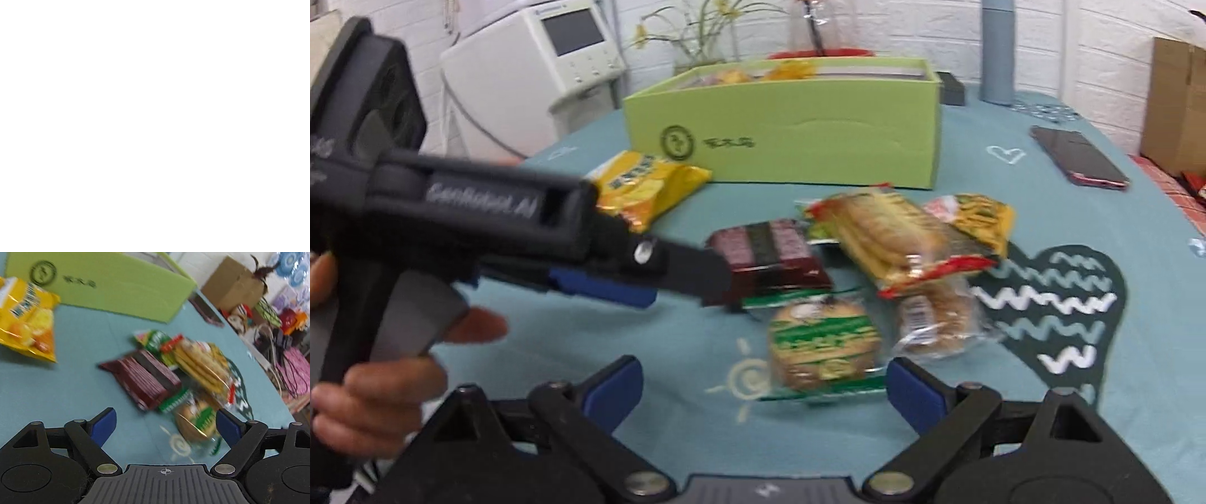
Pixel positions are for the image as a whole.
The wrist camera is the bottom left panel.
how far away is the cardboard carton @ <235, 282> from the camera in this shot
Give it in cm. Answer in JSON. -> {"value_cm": 77.6}
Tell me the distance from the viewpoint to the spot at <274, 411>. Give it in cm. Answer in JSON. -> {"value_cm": 35.8}
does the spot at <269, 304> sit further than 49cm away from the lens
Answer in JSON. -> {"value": true}
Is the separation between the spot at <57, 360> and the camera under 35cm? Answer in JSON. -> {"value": true}
